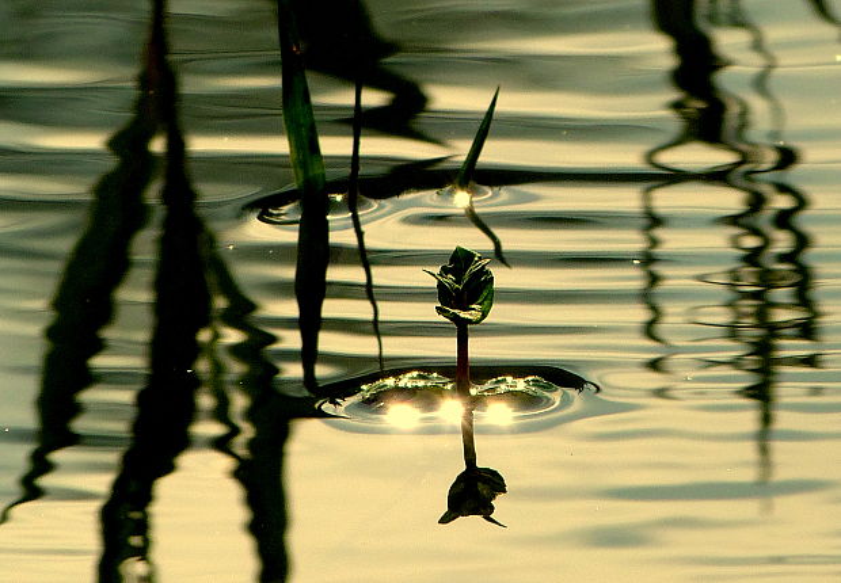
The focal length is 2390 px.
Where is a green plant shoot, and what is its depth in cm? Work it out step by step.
Location: (464, 288)
Opposite edges: (463, 247), (465, 324)
Size in the image = √((465 − 463)² + (324 − 247)²) = 77 px
True size ≈ 2.4 cm
Distance = focal length × true size / size in the image = 2390 × 2.4 / 77 = 74.5 cm
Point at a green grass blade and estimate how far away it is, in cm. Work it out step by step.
Location: (476, 147)
Opposite edges: (460, 187), (498, 87)
Size in the image = √((498 − 460)² + (187 − 87)²) = 107 px
True size ≈ 4.1 cm
Distance = focal length × true size / size in the image = 2390 × 4.1 / 107 = 91.6 cm
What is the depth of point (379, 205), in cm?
93.8
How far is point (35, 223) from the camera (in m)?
0.912
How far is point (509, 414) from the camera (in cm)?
75.9
